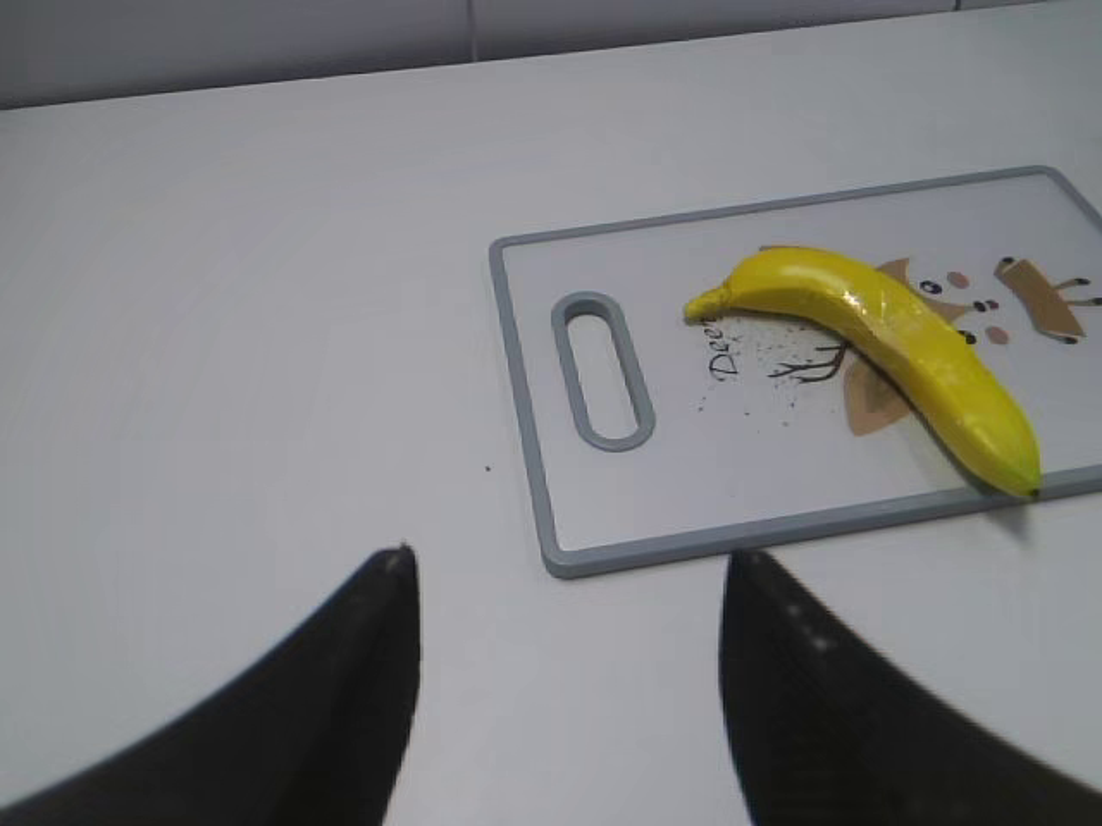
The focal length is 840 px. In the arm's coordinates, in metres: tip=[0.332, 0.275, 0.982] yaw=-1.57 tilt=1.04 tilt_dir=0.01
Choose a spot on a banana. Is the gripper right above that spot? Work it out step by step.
Banana: pixel (823, 288)
Where the gripper would land: below the image
Error right in the image ≈ 0.130 m
Error up in the image ≈ 0.266 m
Image right, in the arm's axes = (cos(yaw), sin(yaw)) = (cos(-1.57), sin(-1.57)) = (0.001, -1.000)
Image up, in the arm's axes = (-sin(yaw), cos(yaw)) = (1.000, 0.001)
Move = error right × image right + error up × image up = 0.130 × (0.001, -1.000) + 0.266 × (1.000, 0.001) = (0.266, -0.130) m
New position = tip + move = (0.332, 0.275) + (0.266, -0.130) = (0.598, 0.145) m
Length of the move = √(0.266² + (-0.130)²) = 0.296 m
Lined up (within 0.02 m)? 0.296 ≥ 0.02, so no
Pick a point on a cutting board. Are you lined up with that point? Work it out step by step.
Cutting board: pixel (741, 431)
Where the gripper would land: below the image
Error right in the image ≈ 0.083 m
Error up in the image ≈ 0.195 m
Image right, in the arm's axes = (cos(yaw), sin(yaw)) = (cos(-1.57), sin(-1.57)) = (0.001, -1.000)
Image up, in the arm's axes = (-sin(yaw), cos(yaw)) = (1.000, 0.001)
Move = error right × image right + error up × image up = 0.083 × (0.001, -1.000) + 0.195 × (1.000, 0.001) = (0.195, -0.083) m
New position = tip + move = (0.332, 0.275) + (0.195, -0.083) = (0.527, 0.192) m
Length of the move = √(0.195² + (-0.083)²) = 0.212 m
Lined up (within 0.02 m)? 0.212 ≥ 0.02, so no
